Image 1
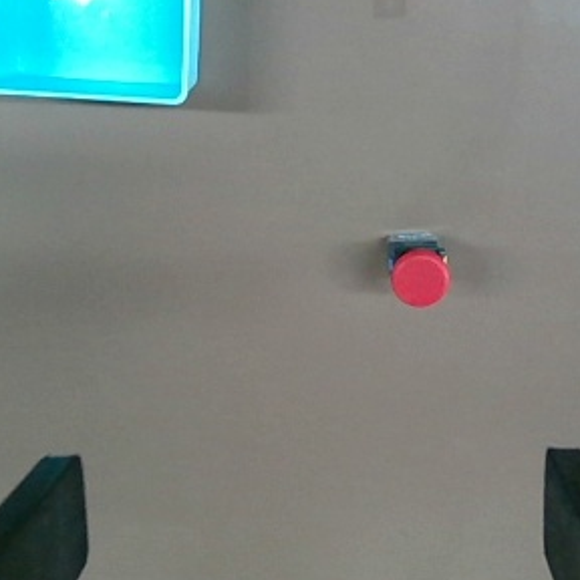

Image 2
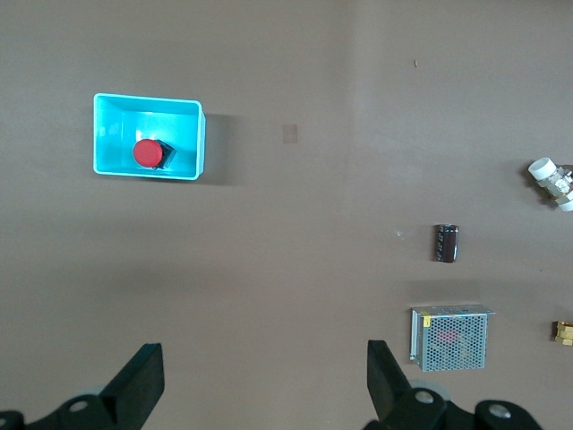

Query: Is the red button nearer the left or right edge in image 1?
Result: right
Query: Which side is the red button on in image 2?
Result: left
